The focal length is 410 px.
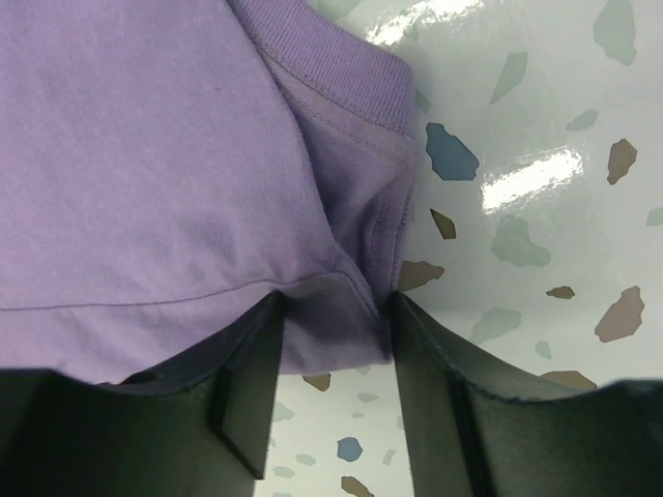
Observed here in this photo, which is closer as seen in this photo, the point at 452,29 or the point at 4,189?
the point at 452,29

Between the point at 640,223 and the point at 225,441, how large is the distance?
0.438 ft

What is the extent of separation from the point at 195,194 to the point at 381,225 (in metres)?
0.065

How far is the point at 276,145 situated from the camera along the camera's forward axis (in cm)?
12.8

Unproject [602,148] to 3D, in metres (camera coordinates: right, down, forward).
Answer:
(0.078, -0.031, 0.119)

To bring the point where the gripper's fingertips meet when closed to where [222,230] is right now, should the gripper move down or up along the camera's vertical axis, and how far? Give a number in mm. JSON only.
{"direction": "up", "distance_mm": 27}

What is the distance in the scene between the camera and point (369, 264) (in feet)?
0.467

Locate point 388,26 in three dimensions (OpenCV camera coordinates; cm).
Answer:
(1.4, -6.6, 11.7)

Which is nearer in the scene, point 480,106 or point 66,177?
point 480,106

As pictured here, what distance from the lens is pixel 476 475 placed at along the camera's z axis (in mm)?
65

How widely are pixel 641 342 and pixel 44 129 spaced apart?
0.224 meters

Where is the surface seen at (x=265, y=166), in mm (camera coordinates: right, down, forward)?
(-24, -29, 132)

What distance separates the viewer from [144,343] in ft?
0.554

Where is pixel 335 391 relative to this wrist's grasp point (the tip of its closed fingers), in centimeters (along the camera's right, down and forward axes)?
(-0.1, 4.1, 2.5)

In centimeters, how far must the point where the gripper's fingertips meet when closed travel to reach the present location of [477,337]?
5.4

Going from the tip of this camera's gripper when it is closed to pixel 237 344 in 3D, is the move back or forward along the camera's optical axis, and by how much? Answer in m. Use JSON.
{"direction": "back", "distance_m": 0.053}

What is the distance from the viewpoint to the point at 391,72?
116 mm

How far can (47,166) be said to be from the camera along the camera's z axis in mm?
147

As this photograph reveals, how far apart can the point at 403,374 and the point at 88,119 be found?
0.448ft

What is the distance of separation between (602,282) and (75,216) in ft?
0.626

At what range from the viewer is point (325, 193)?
13.5 cm

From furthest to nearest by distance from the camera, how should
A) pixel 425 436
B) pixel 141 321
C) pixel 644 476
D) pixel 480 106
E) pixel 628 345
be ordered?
1. pixel 141 321
2. pixel 628 345
3. pixel 480 106
4. pixel 425 436
5. pixel 644 476

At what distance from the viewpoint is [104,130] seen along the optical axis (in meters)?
0.140

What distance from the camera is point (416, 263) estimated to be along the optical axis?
144 mm

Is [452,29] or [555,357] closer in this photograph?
[452,29]

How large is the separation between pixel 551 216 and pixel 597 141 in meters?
0.025

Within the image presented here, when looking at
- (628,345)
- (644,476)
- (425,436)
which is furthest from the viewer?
(628,345)
